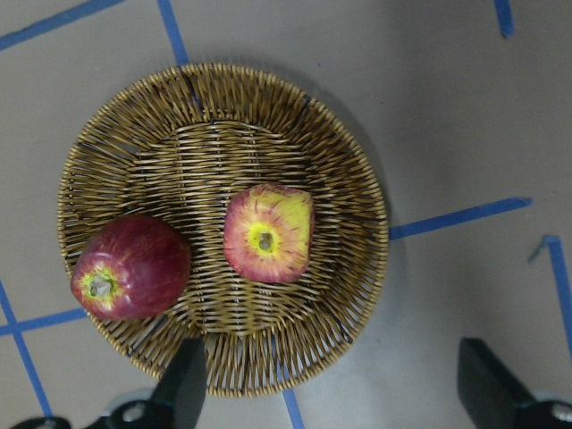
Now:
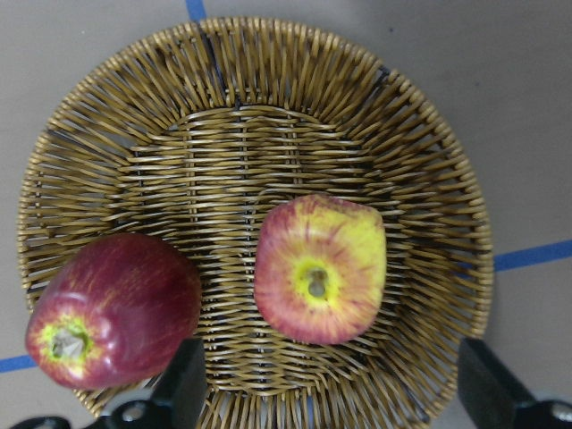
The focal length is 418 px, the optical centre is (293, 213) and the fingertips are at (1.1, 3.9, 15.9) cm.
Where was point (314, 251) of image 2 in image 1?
[261, 219]
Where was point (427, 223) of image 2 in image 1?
[348, 202]
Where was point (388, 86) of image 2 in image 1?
[311, 108]
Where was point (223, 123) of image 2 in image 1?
[202, 134]
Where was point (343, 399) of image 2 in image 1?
[296, 333]
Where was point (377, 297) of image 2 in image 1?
[303, 248]
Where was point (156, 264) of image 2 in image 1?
[158, 234]
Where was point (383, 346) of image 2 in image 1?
[324, 293]
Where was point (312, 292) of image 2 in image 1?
[261, 247]
